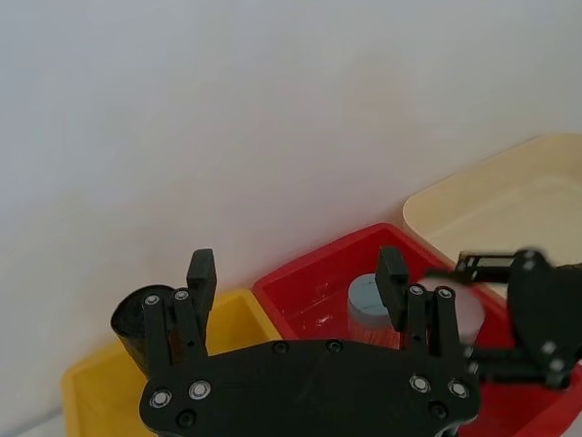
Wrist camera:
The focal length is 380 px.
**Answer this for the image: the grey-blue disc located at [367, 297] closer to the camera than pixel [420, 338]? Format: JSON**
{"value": false}

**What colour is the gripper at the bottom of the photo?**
The gripper is black.

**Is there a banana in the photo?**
No, there is no banana in the photo.

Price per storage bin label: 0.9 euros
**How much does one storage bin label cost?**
One storage bin label costs 0.9 euros.

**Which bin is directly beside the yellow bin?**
The red bin is directly beside the yellow bin.

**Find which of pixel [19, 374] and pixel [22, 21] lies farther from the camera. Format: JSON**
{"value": "pixel [19, 374]"}

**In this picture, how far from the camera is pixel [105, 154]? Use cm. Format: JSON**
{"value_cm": 28.1}

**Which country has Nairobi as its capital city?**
Kenya has Nairobi as its capital city.

